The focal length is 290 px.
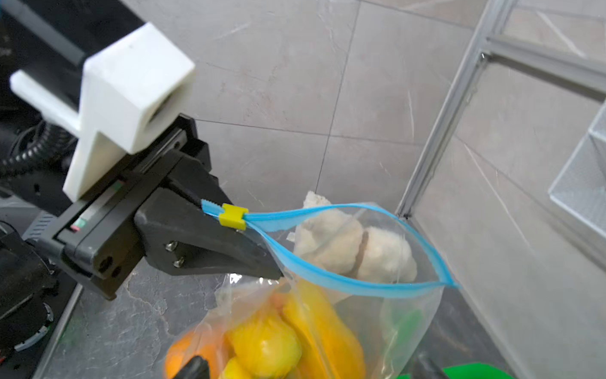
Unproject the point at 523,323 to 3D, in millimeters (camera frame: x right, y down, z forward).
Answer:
(398, 225, 491)

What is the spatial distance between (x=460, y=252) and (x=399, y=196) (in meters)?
0.226

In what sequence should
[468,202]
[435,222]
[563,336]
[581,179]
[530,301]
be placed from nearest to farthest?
1. [581,179]
2. [563,336]
3. [530,301]
4. [468,202]
5. [435,222]

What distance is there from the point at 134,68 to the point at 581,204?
48.1 centimetres

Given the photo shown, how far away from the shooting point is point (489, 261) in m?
0.569

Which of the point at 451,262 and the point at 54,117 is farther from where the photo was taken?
the point at 451,262

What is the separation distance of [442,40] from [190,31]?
50.1cm

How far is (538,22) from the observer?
51.3 cm

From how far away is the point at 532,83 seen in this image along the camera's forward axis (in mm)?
512

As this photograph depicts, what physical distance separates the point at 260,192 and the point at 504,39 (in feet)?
1.952

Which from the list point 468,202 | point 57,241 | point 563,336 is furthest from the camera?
point 468,202

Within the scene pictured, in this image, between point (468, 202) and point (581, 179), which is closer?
point (581, 179)

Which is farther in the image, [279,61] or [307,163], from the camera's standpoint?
[307,163]

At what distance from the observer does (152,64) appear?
107mm

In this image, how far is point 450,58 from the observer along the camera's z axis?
63.3 cm

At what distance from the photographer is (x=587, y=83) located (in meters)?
0.408

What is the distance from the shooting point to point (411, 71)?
63.5cm

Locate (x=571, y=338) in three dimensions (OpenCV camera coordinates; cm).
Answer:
(41.7, 21.4, 41.7)

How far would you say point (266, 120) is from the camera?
640 mm

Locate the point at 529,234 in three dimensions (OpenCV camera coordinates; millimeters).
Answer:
(408, 75, 495)

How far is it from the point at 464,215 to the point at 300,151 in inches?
15.89

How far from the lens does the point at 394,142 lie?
722 mm

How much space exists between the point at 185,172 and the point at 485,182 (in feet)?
2.041
